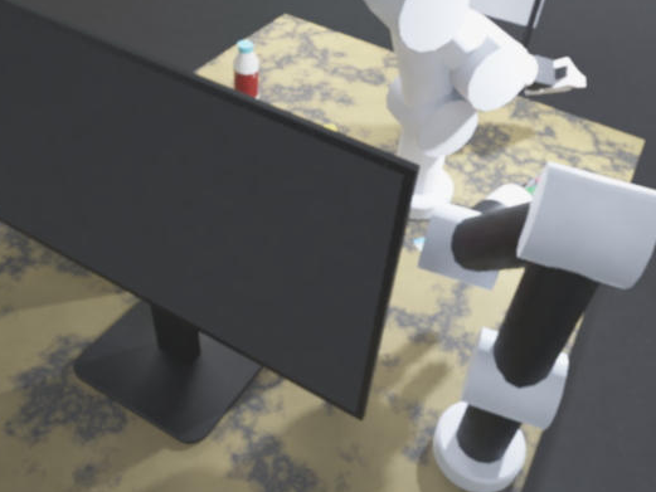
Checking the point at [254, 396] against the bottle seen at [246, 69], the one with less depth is the point at [254, 396].
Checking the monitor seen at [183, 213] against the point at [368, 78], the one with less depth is the monitor seen at [183, 213].
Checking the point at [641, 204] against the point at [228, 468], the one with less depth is the point at [641, 204].
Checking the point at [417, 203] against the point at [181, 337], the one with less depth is the point at [181, 337].
